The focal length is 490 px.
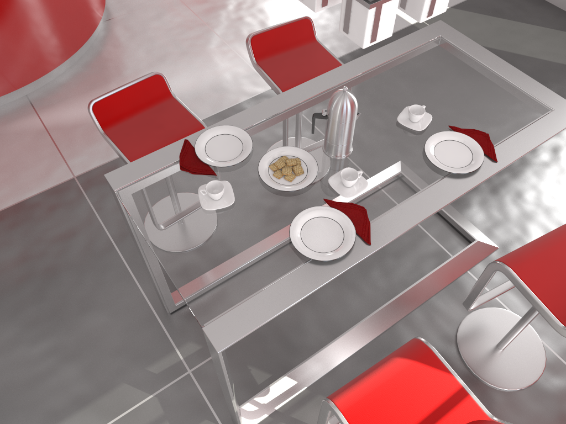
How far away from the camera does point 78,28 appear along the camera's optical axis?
11.9 ft

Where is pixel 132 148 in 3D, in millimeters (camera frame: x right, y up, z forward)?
(-671, 282, 2185)

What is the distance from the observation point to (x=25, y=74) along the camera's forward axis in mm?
3388

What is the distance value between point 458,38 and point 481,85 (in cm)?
33

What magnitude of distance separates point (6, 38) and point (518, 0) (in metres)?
4.05

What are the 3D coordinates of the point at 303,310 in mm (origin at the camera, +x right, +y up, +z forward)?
(107, -507, 2521)

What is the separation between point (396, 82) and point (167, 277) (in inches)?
60.3

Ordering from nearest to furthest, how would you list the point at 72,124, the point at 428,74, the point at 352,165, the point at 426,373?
the point at 426,373 → the point at 352,165 → the point at 428,74 → the point at 72,124

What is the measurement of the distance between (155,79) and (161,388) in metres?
1.46

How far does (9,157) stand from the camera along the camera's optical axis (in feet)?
10.4

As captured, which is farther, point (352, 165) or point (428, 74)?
point (428, 74)

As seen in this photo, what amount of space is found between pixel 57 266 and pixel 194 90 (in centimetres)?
158

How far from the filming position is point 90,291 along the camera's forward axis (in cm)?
259

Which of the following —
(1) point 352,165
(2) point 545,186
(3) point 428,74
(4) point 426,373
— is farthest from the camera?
(2) point 545,186

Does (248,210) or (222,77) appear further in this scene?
(222,77)

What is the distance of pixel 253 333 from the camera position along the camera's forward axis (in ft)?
8.03

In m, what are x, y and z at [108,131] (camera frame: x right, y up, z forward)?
(-0.80, 0.37, 2.25)

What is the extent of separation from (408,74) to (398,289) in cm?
112

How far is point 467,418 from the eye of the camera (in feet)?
4.94

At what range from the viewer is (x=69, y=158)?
3153 mm

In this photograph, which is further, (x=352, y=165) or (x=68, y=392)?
(x=68, y=392)

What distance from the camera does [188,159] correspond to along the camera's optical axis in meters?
1.79

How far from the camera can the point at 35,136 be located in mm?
3272
